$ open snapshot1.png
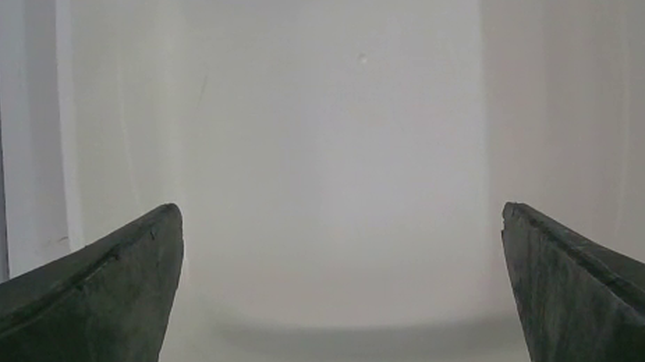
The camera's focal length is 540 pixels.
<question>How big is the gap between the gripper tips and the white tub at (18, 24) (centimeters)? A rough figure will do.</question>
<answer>Looks like 39 cm.</answer>
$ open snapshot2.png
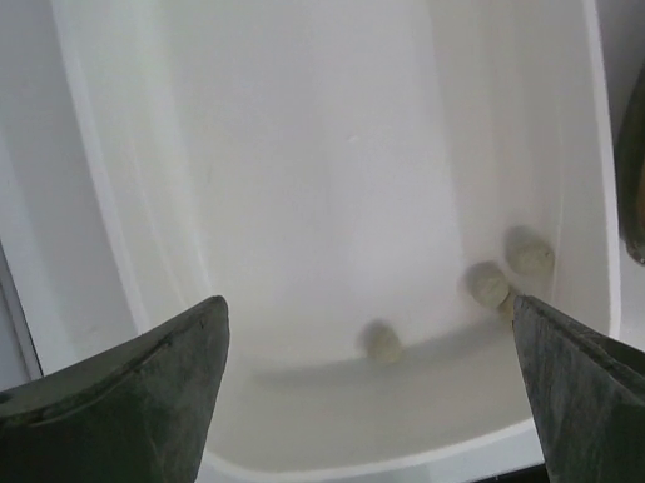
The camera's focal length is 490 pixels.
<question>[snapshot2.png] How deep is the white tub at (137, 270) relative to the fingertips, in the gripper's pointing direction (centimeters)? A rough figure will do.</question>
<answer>Close to 11 cm.</answer>
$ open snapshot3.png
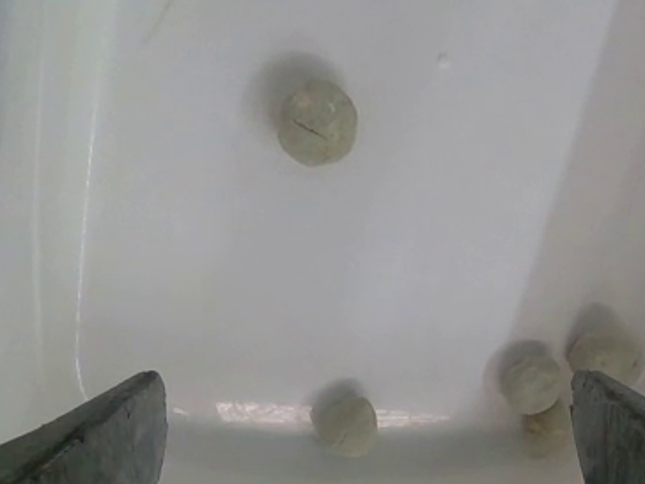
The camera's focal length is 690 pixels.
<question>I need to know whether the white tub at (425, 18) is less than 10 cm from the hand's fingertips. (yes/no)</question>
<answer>no</answer>
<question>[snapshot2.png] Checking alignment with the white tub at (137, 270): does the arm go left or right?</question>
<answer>Pretty sure it's left.</answer>
